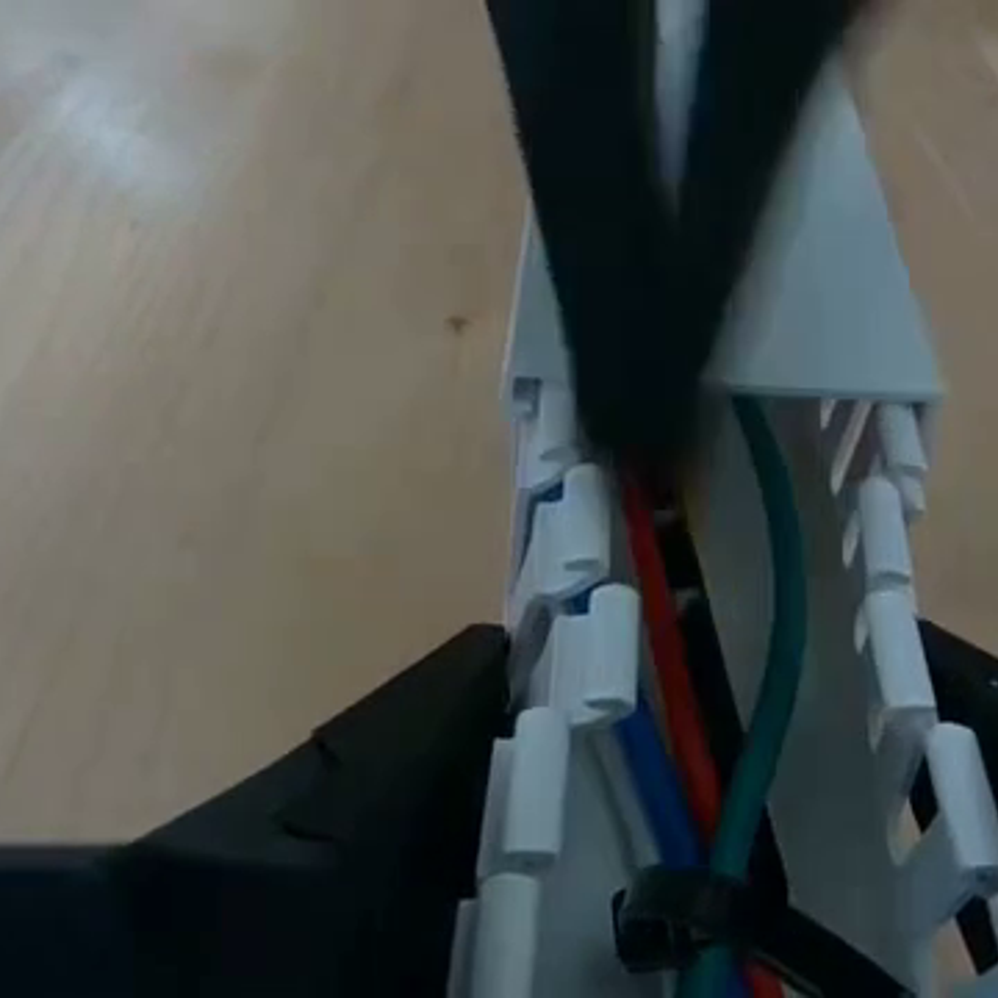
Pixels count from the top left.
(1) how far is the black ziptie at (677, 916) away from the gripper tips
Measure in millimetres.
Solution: approx. 30 mm
